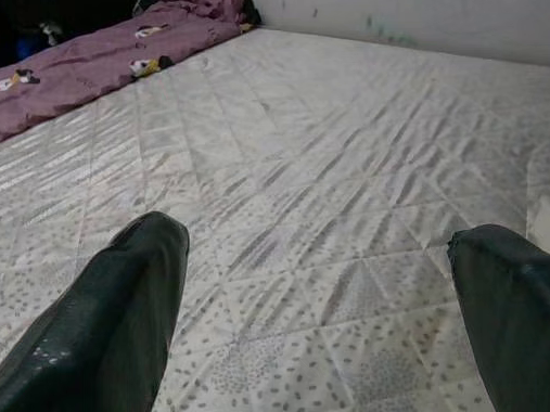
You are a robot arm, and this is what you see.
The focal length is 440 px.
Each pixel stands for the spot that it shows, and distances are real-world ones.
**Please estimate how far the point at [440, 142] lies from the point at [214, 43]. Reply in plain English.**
The distance is about 33.2 inches.

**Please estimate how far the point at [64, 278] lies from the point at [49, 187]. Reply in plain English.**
The distance is about 10.2 inches.

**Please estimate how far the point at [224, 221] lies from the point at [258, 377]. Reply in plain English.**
The distance is about 10.8 inches.

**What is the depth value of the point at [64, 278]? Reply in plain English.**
About 23.5 inches.

